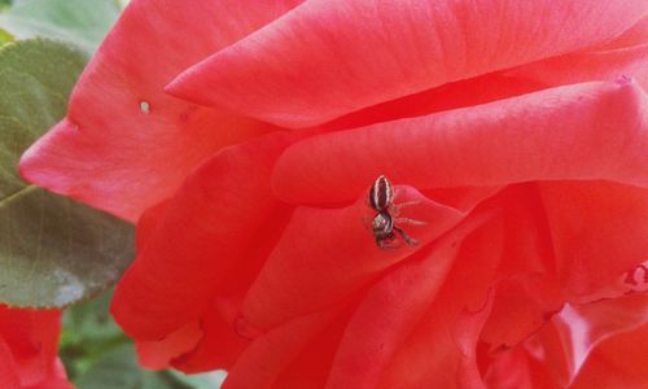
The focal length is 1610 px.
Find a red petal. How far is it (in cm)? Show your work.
Location: (332, 256)
Edges: (244, 305), (438, 204)
Apparent span = √((438 − 244)² + (305 − 204)²) = 219 px
True span ≈ 2.4 cm
Depth = focal length × true span ÷ apparent span = 1610 × 2.4 ÷ 219 = 17.6 cm
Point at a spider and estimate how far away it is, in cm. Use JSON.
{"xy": [385, 214], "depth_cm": 16.5}
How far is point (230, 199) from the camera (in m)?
0.18
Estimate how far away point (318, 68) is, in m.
0.17
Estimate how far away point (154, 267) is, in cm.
18.6
